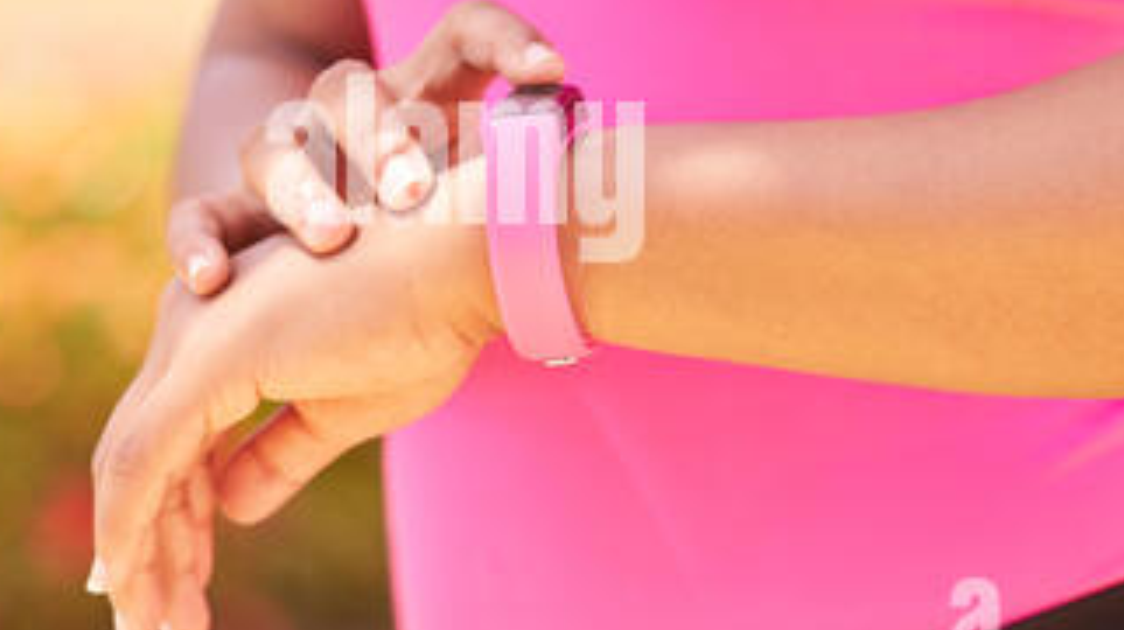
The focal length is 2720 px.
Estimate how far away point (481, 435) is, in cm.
70.4
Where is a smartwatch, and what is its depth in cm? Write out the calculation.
Pixel: (530, 218)
Edges: (526, 85), (537, 358)
Size in the image = √((537 - 526)² + (358 - 85)²) = 273 px
True size ≈ 6.2 cm
Depth = focal length · true size / size in the image = 2720 · 6.2 / 273 = 61.8 cm
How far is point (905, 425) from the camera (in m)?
0.661
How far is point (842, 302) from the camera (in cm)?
60.0
